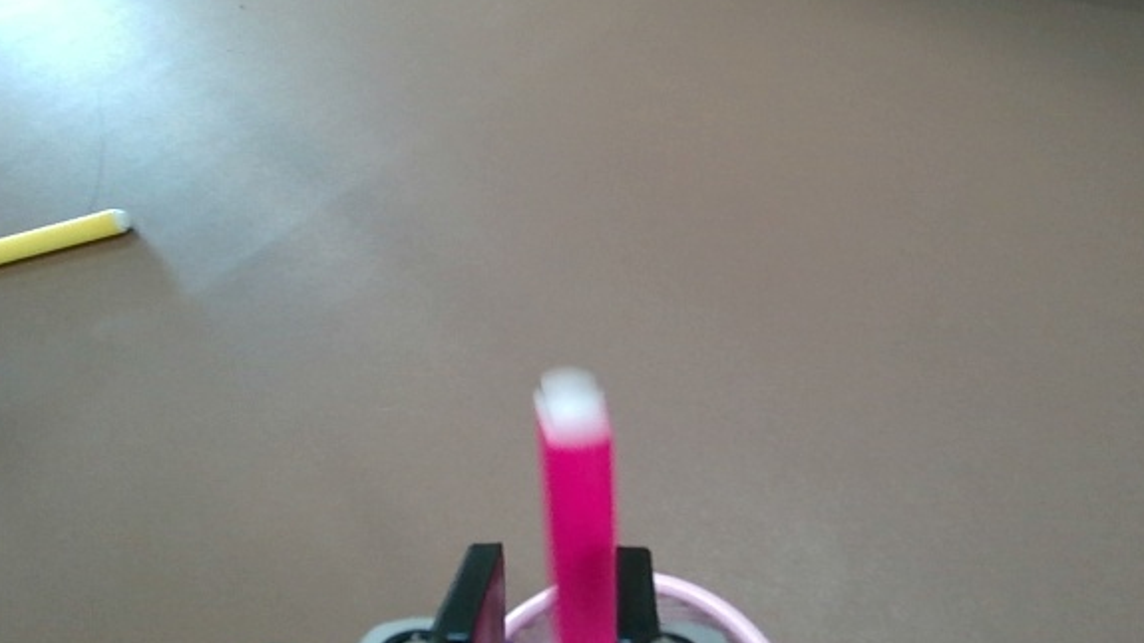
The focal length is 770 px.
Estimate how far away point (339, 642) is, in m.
0.303
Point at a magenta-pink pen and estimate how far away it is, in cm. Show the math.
Position in the image: (575, 440)
Endpoints: (554, 581), (616, 577)
Apparent size = √((616 − 554)² + (581 − 577)²) = 62 px
Actual size ≈ 1.2 cm
Depth = focal length × actual size ÷ apparent size = 770 × 1.2 ÷ 62 = 14.9 cm
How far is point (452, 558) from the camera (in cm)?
31.8
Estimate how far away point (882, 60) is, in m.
0.479
